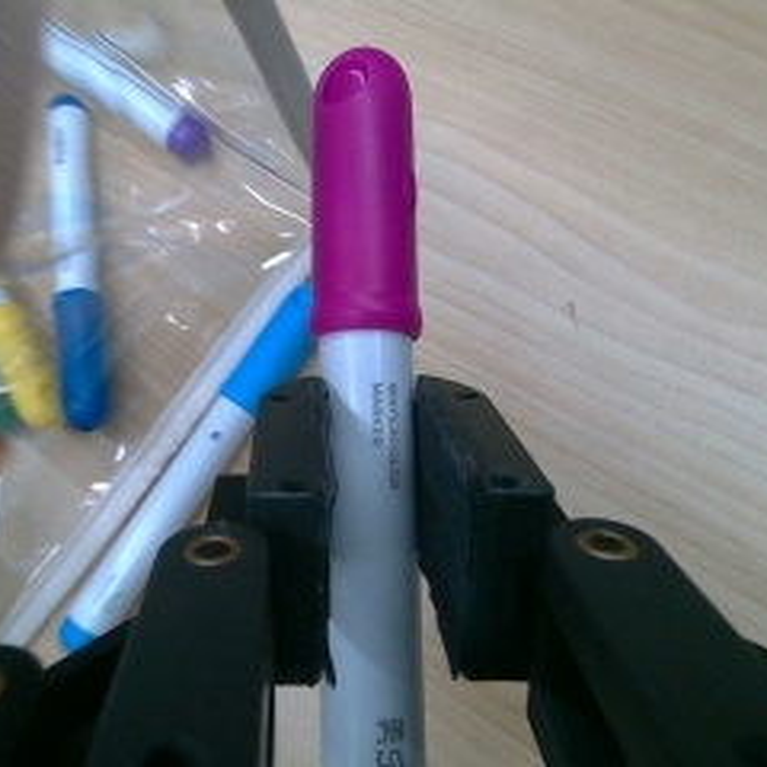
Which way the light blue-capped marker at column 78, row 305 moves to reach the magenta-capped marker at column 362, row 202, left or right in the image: right.
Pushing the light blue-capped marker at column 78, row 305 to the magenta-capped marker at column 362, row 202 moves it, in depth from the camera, closer
